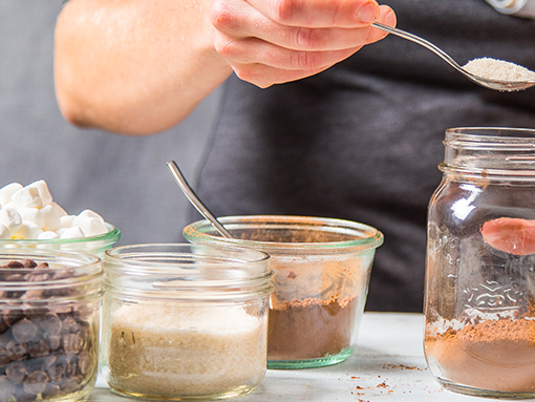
Range to the metal spoon at (451,62)? Roughly 0.601 meters from the viewpoint.
Say the depth of the point at (513,187). Depth: 0.554 meters.
Tell me the distance between the camera and the glass mason jar at (503,265). It's about 0.548 meters away.
The glass jar with marshmallow at (16,225) to the point at (437,341), how far? I get 0.221 meters.
What is the distance between the glass mason jar at (503,265) and the metal spoon at (451,62), measured point to point? It's about 0.121 meters.
What's the length of the vector from the point at (520,365) to the point at (324,303)? I get 0.108 meters.
Tell me how far into the scene the glass jar with marshmallow at (16,225) sits, measured from the camera. Close to 0.562 meters.
